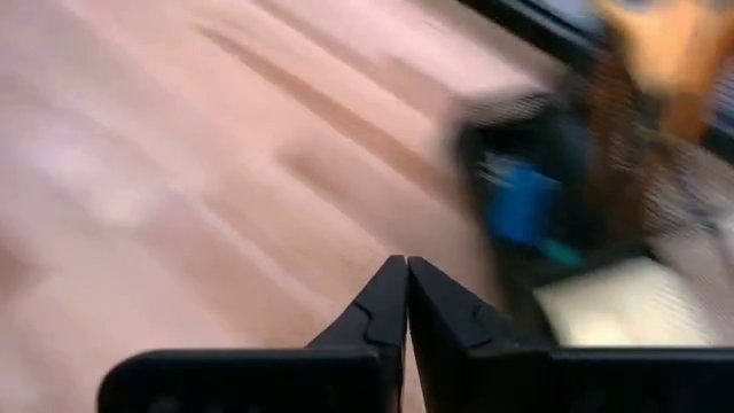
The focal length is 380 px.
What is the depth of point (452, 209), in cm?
23.3
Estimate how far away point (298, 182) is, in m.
0.232
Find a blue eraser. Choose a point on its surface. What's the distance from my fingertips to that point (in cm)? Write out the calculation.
Where the fingertips would meet: at (410, 272), depth: about 10.9 cm
Blue eraser: at (525, 195), depth: about 22.2 cm
Forward = object depth - fingertip depth = 22.2 - 10.9 = 11.3 cm
Right of the fingertips: about 8.0 cm
Down from the fingertips: about -2.6 cm
Total distance = sqrt(forward^2 + right^2 + down^2) = sqrt(11.3^2 + 8.0^2 + (-2.6)^2) = 14.1 cm
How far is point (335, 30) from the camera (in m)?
0.263
